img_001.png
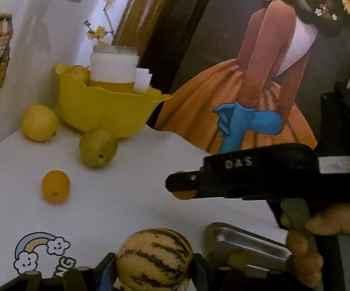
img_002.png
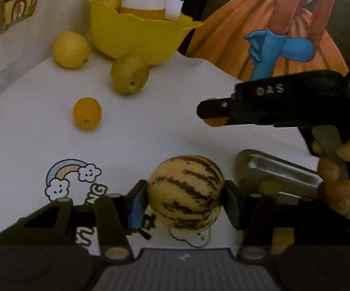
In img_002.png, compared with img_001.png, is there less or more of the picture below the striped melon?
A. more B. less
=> A
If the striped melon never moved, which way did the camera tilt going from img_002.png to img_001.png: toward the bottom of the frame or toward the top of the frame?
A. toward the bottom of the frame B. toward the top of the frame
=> B
